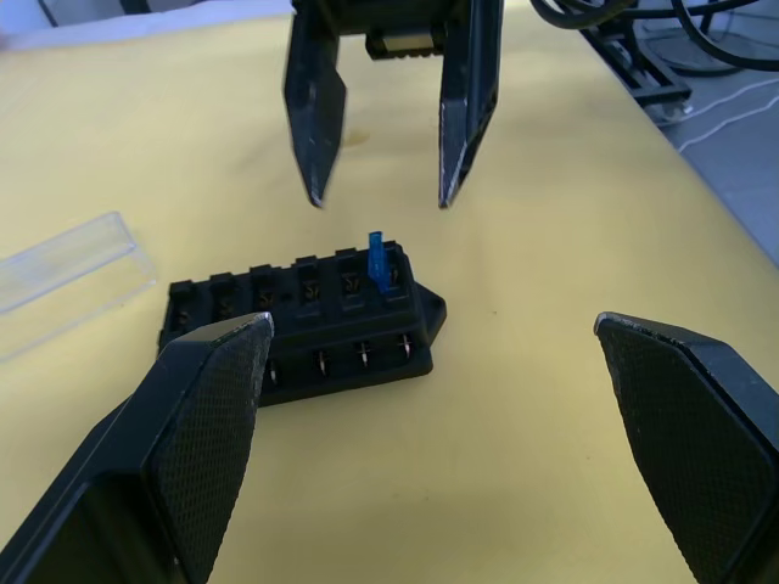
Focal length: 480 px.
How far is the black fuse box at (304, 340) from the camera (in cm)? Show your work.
Actual size ~ 4.7 cm
Edges: (290, 266), (315, 395)
Apparent size = sqrt((315 - 290)**2 + (395 - 266)**2) = 131 px
Distance from the camera = focal length * actual size / apparent size = 480 * 4.7 / 131 = 17.2 cm
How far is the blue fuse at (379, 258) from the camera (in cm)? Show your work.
Actual size ~ 2.1 cm
Edges: (379, 231), (379, 290)
Apparent size = 290 - 231 = 59 px
Distance from the camera = focal length * actual size / apparent size = 480 * 2.1 / 59 = 17.1 cm
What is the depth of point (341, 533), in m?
0.13
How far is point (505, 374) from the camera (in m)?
0.17
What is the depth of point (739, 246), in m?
0.19
